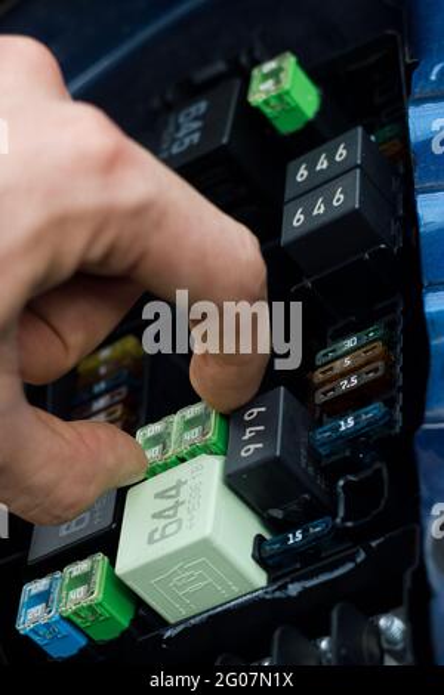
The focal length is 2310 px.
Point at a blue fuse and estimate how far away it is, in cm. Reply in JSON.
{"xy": [48, 618], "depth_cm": 49.3}
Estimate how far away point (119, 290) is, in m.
0.451
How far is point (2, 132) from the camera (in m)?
0.431
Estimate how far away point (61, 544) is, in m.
0.508
